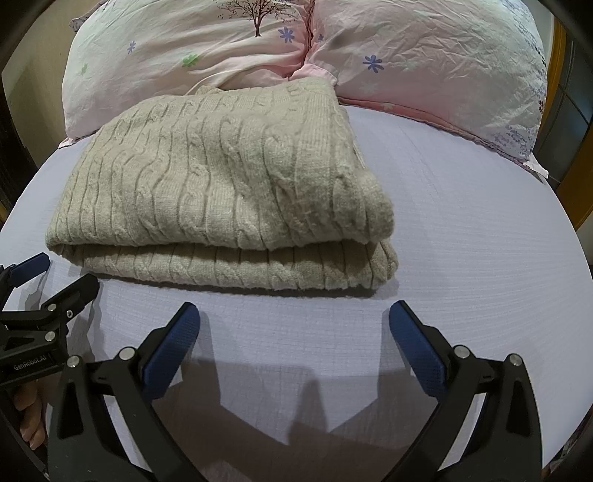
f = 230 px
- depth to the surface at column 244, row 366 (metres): 0.106
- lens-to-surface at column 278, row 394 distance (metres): 0.099
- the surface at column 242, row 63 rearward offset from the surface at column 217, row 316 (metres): 0.090
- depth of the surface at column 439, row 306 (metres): 0.121
